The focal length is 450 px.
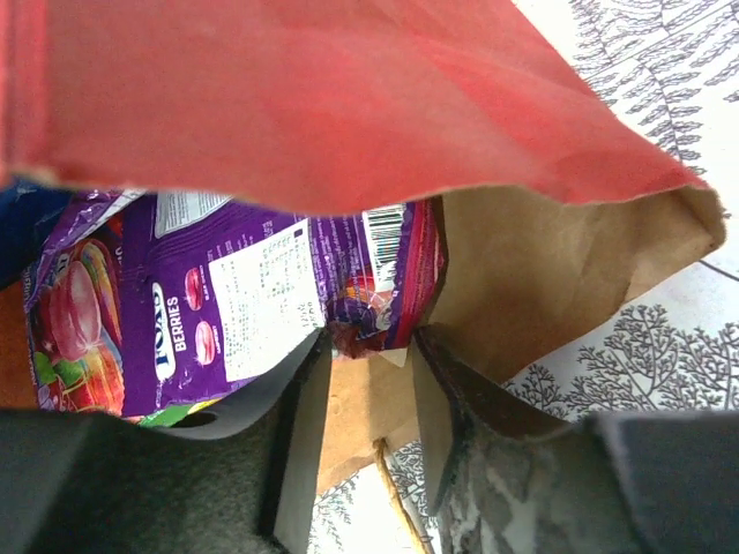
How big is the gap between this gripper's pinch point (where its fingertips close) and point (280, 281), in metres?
0.041

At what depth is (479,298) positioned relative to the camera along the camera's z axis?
13.9 centimetres

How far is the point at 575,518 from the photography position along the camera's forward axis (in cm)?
3.0

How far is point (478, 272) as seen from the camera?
0.140m

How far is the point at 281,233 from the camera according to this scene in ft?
0.545

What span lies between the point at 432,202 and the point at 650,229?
6.3 cm

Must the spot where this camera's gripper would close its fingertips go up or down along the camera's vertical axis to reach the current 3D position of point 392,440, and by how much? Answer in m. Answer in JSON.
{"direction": "down", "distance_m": 0.037}

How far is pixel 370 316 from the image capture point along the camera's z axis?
5.95 inches

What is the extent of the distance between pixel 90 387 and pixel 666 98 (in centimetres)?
25.7

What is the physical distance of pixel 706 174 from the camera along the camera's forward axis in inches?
4.12

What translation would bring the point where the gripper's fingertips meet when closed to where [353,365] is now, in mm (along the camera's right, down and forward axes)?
(-7, 13, 20)

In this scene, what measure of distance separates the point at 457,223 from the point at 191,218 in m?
0.121

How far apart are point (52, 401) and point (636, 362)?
25.9cm

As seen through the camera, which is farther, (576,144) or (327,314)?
(327,314)

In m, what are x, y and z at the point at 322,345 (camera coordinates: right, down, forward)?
(-0.014, 0.018, 0.129)

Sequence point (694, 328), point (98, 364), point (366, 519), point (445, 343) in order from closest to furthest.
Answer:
point (694, 328) < point (445, 343) < point (366, 519) < point (98, 364)

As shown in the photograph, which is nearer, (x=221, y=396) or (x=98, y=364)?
(x=221, y=396)

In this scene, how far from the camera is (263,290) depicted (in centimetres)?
17.1

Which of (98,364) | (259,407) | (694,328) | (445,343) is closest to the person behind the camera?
(259,407)

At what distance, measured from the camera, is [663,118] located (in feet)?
0.365

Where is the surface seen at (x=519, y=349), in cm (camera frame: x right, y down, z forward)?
(4.2, 1.9, 12.9)

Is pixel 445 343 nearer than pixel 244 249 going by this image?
Yes

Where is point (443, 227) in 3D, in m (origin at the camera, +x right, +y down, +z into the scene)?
(0.023, -0.018, 0.149)

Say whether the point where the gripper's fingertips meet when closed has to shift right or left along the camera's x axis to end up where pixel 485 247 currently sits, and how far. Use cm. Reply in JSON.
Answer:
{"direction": "right", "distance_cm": 3.5}

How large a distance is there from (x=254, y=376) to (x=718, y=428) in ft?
0.524

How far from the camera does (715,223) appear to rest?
0.331 feet

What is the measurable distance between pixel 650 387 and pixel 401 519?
0.308 feet
